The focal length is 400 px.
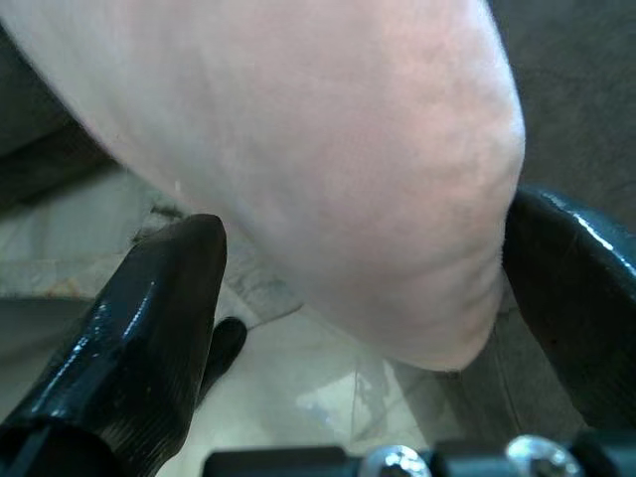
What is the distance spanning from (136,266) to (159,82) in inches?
1.79

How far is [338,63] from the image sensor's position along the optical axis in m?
0.066

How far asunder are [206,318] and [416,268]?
4.2cm

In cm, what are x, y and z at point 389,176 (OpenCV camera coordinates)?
(1.2, -0.9, 7.0)

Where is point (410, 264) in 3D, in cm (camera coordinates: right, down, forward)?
(1.8, 0.7, 7.8)

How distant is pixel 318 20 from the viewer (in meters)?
0.066

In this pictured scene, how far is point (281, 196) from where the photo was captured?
0.083m

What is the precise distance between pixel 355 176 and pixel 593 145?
0.639 ft

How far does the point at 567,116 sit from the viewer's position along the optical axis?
209 millimetres

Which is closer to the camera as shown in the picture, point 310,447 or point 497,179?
point 310,447

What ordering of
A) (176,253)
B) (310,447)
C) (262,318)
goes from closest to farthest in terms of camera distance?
(310,447), (176,253), (262,318)

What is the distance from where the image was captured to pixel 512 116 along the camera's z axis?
0.074m

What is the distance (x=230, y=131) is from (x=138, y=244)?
2.9 centimetres

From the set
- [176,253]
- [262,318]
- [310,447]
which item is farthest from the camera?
[262,318]

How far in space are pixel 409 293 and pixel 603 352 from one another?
1.34 inches

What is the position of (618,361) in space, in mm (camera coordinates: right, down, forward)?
(47, 21, 63)

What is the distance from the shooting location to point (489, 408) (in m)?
0.364

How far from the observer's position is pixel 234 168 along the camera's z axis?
8.9cm

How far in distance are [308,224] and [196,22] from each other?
0.043 meters

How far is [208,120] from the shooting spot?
86 millimetres

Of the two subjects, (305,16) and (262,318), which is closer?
(305,16)

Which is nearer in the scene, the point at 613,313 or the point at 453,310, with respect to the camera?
the point at 613,313

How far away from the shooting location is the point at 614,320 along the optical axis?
62 millimetres
